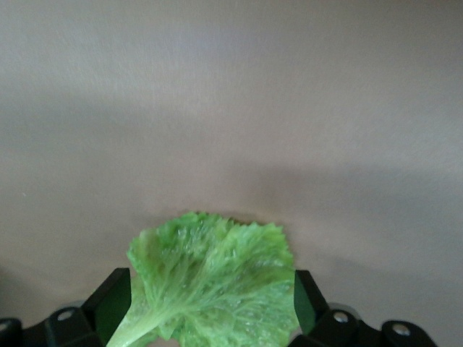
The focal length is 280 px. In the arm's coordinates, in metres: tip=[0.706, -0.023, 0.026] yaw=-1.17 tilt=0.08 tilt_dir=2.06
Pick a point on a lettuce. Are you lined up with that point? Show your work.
Lettuce: pixel (213, 283)
Going straight down, the gripper lands at: (217, 266)
Gap right in the image ~ -0.003 m
Gap up in the image ~ -0.012 m
Image right, in the arm's axes = (cos(yaw), sin(yaw)) = (cos(-1.17), sin(-1.17)) = (0.390, -0.921)
Image up, in the arm's axes = (-sin(yaw), cos(yaw)) = (0.921, 0.390)
Move = gap right * image right + gap up * image up = -0.003 * (0.390, -0.921) + (-0.012) * (0.921, 0.390) = (-0.012, -0.002) m
Target = tip + move = (0.706, -0.023) + (-0.012, -0.002) = (0.694, -0.025) m
Distance to move = sqrt((-0.012)**2 + (-0.002)**2) = 0.012 m
Lined up (within 0.02 m)? 0.012 < 0.02, so yes
